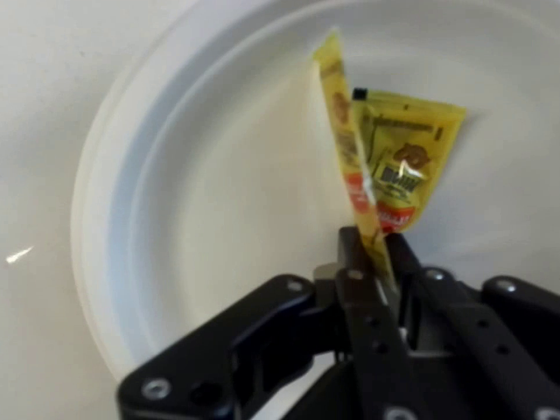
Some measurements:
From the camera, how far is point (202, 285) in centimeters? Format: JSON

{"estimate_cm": 17.5}

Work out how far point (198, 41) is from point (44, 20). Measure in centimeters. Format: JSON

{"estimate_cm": 5.2}

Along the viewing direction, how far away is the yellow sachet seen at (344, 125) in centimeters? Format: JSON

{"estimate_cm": 14.2}

